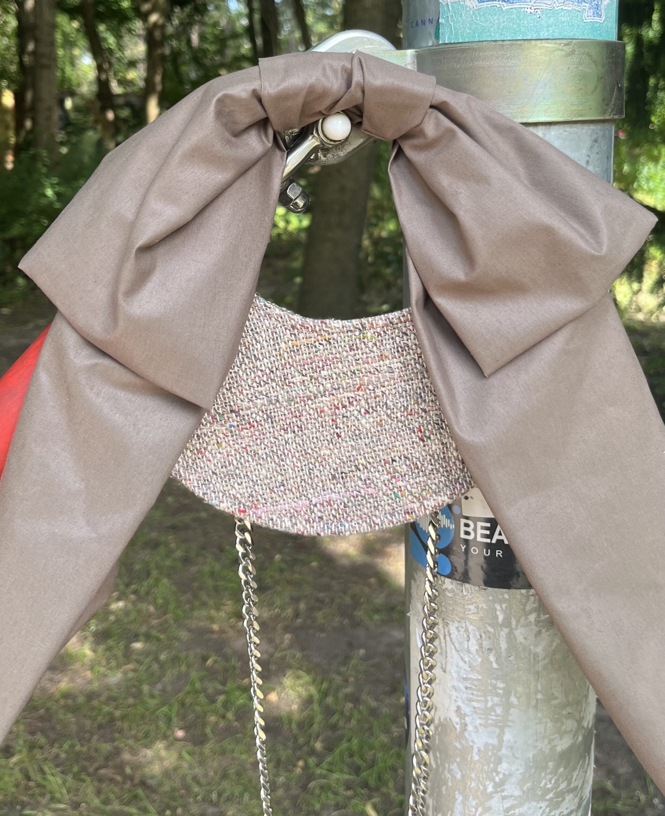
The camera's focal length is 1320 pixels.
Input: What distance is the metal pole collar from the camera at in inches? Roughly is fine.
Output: ~25 in.
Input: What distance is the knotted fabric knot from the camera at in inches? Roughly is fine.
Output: ~24 in.
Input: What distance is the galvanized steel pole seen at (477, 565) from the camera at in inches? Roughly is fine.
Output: ~28 in.
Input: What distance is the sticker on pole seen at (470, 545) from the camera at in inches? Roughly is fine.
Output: ~28 in.
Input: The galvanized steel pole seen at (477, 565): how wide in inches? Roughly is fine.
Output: ~4 in.
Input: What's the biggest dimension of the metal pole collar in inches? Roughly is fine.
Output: ~5 in.
